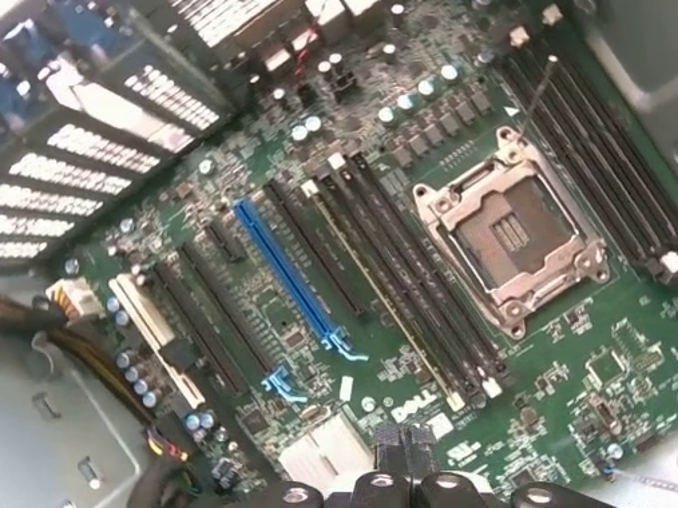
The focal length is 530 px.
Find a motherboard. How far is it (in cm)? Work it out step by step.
Position in the image: (444, 237)
Opposite edges: (188, 437), (646, 134)
Size in pixels = √((646 - 188)² + (437 - 134)²) = 549 px
Actual size ≈ 30.8 cm
Depth = focal length × actual size / size in pixels = 530 × 30.8 / 549 = 29.7 cm
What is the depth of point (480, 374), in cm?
28.9
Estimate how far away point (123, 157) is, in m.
0.260
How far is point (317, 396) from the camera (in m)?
0.302
